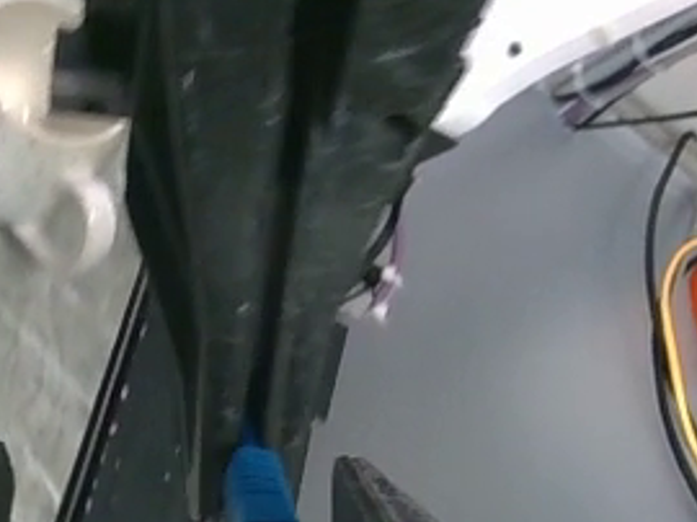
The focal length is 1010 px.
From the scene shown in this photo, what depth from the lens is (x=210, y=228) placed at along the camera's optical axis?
167 mm

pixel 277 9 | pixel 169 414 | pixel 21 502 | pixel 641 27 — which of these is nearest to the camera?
pixel 277 9

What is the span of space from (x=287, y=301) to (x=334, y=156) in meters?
0.026

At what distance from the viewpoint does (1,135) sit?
16.59 inches

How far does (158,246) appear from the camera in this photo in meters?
0.200

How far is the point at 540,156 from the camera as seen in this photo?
0.821 metres

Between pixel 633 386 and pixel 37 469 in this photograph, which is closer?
pixel 37 469

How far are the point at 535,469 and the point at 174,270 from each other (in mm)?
529

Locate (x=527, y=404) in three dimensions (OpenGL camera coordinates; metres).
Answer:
(0.119, -0.098, -0.698)

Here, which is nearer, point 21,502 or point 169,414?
point 21,502

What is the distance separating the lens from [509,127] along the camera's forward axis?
80.7cm

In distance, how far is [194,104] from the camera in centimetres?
15.8

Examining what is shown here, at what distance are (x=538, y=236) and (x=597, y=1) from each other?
0.332m

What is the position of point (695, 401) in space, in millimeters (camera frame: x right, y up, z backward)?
(271, -113, -831)

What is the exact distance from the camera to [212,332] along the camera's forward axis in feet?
0.565

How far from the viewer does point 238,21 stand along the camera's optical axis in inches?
5.97

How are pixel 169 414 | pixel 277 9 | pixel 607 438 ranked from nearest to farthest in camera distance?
1. pixel 277 9
2. pixel 169 414
3. pixel 607 438

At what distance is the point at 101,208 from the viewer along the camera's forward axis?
1.436ft

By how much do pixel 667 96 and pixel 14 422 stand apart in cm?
65.6

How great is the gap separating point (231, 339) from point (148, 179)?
44 mm

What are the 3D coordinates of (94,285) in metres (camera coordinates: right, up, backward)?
(-0.132, -0.013, -0.515)

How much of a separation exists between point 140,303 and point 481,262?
282 mm

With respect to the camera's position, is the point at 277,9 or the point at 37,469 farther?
the point at 37,469
